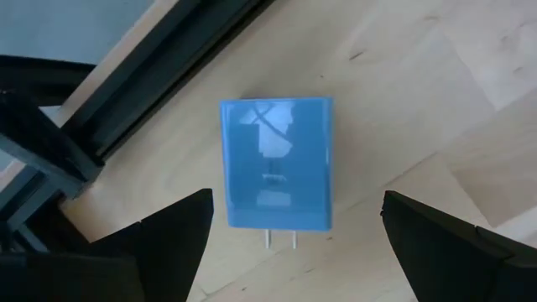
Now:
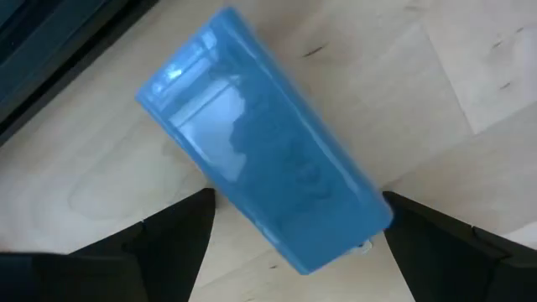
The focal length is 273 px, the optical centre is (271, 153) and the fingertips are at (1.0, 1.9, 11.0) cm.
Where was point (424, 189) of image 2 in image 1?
[456, 163]
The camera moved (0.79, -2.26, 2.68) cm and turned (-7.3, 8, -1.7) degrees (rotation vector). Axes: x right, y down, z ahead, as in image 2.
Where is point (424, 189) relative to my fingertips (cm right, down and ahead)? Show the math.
In image 1: (456, 163)
Lens distortion: small
Without the rotation = (456, 163) rotated by (7.3, -8, 1.7) degrees = (405, 133)
Shift in y = 133 - 189 = -56 px
Pixels from centre = 133 - 153 = -20 px
Depth = (focal length * move down - pixels from centre * move ahead) / shift = (273 * (-2.26) - (-20) * 2.68) / (-56) = (-616.98 - (-53.6)) / (-56) = -563.38 / (-56) = 10.1 cm
Right of the camera = (x - centre x) * depth / focal length = (424 - 271) * 10.1 / 273 = 5.7 cm
Down from the camera = (y - centre y) * depth / focal length = (189 - 153) * 10.1 / 273 = 1.3 cm
Offset = (right, down, depth) - fingertips = (5.7, 1.3, 10.1) - (1.0, 1.9, 11.0) = (4.7, -0.6, -0.9) cm
Between the fingers? maybe
